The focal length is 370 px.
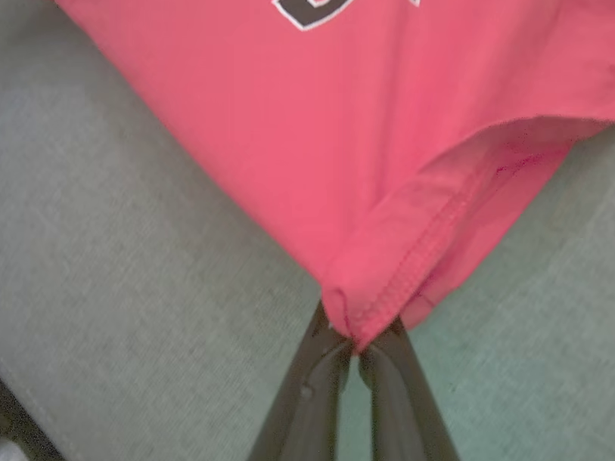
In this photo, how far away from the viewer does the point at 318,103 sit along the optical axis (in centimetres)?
14.8

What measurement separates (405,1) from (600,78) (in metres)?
0.097

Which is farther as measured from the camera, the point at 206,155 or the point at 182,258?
the point at 182,258

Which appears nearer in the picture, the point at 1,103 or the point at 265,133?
the point at 265,133

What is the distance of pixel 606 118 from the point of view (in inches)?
5.95

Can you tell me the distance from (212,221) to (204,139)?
5.4 cm

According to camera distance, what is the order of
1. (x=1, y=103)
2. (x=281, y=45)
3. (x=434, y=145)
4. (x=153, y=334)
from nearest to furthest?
(x=434, y=145)
(x=281, y=45)
(x=153, y=334)
(x=1, y=103)

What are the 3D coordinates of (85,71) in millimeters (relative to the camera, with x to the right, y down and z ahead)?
(-137, -99, 250)

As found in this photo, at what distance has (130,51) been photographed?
180 mm

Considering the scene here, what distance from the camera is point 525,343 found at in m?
0.150

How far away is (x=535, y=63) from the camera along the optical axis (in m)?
0.162

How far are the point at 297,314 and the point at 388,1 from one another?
0.478ft

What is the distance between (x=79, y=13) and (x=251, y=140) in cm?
12.6

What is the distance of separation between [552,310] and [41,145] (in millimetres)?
290

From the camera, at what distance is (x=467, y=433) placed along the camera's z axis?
14.4 centimetres

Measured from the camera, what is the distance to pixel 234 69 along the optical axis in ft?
0.534

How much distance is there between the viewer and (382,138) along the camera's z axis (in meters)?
0.138

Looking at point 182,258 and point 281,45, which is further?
point 182,258

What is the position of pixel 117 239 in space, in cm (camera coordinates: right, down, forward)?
(-9.8, 0.5, 20.6)

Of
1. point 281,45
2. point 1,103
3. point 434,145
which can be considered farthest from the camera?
point 1,103

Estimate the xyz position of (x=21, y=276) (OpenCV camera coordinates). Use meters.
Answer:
(-0.154, 0.025, 0.215)

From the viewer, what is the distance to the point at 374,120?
0.141 meters

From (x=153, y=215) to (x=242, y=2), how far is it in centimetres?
11.2
